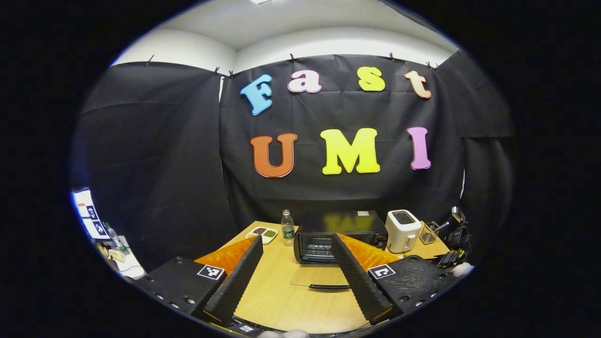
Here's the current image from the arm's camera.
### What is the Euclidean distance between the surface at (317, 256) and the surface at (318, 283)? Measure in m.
0.138 m

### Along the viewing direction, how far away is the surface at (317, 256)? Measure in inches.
That's 19.9 in.

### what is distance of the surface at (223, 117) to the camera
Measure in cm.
The surface at (223, 117) sits about 89.9 cm away.

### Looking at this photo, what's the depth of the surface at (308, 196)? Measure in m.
Close to 0.882 m.

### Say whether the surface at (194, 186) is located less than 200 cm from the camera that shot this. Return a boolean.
True

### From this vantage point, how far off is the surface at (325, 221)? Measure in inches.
That's 21.2 in.

